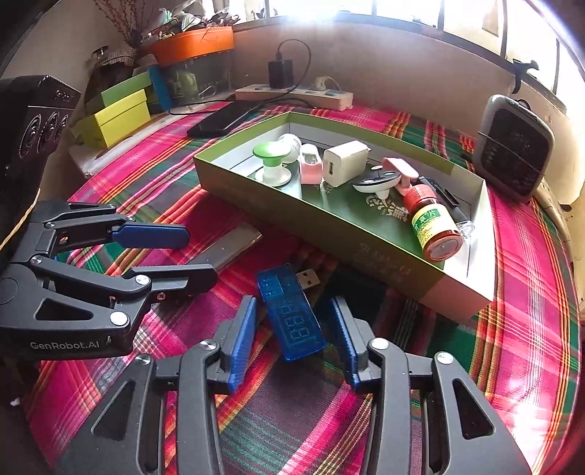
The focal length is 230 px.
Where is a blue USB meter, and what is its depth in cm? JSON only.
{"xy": [291, 314], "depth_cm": 11.0}
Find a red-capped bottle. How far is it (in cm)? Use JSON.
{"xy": [437, 228], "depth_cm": 12.3}
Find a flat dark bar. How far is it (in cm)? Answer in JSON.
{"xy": [229, 252], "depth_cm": 14.4}
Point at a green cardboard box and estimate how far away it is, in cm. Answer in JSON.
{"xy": [340, 234], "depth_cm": 12.7}
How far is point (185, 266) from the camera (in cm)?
11.2
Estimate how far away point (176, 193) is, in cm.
20.5
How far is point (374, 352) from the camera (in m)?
0.072
